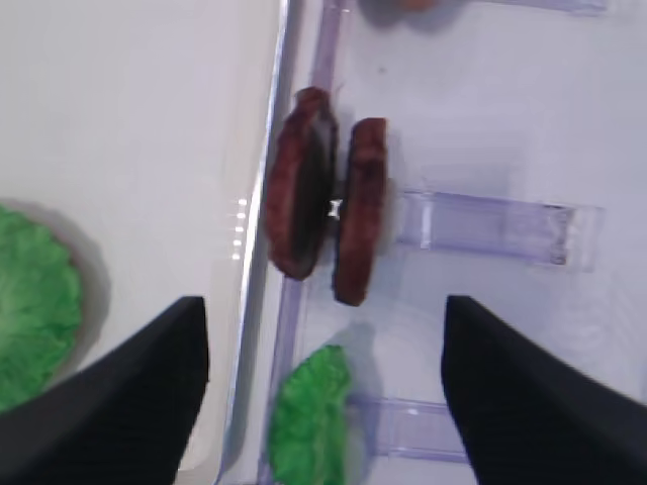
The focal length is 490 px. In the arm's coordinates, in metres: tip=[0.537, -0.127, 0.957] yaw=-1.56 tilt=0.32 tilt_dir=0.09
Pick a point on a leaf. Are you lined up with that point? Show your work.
Leaf: at (306, 447)
Spot straight below the gripper: (328, 272)
Error right in the image ≈ -0.012 m
Error up in the image ≈ -0.103 m
Image right, in the arm's axes = (cos(yaw), sin(yaw)) = (cos(-1.56), sin(-1.56)) = (0.011, -1.000)
Image up, in the arm's axes = (-sin(yaw), cos(yaw)) = (1.000, 0.011)
Move = error right × image right + error up × image up = -0.012 × (0.011, -1.000) + (-0.103) × (1.000, 0.011) = (-0.103, 0.011) m
New position = tip + move = (0.537, -0.127) + (-0.103, 0.011) = (0.434, -0.116) m
Distance to move = √((-0.103)² + 0.011²) = 0.104 m
Lined up (within 0.02 m)? 0.104 ≥ 0.02, so no
